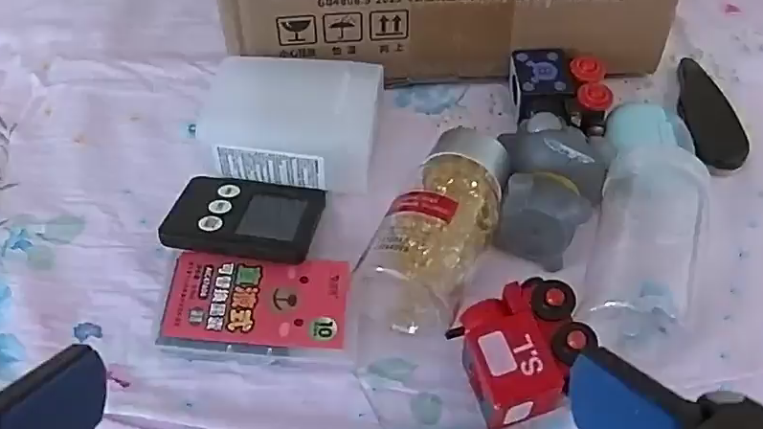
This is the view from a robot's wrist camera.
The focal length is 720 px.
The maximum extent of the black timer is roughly 68 millimeters.
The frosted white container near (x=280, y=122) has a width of 83 millimeters.
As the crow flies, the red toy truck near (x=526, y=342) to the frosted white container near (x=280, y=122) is 149 millimeters.
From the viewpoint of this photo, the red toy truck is 266 millimeters away.
